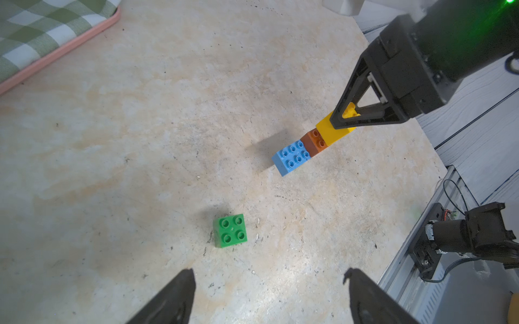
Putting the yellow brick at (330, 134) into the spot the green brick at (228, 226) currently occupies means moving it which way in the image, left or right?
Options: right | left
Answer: left
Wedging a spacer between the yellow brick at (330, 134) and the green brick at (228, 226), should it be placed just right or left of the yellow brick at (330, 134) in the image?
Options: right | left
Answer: left
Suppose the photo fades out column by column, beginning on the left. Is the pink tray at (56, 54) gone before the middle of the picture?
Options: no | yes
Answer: yes
